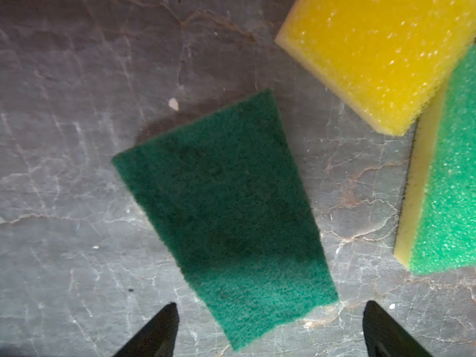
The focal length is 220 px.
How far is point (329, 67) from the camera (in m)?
0.09
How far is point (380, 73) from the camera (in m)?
0.09
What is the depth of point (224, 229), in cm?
10.1
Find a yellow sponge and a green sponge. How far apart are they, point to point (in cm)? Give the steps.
Yellow sponge: at (382, 50), depth: about 9.2 cm
Green sponge: at (212, 179), depth: about 9.4 cm
Gap in the image plane: about 8.9 cm
Depth gap = 9.4 - 9.2 = 0.2 cm
Total distance = sqrt(gap in the image plane^2 + depth gap^2) = sqrt(8.9^2 + 0.2^2) = 8.9 cm
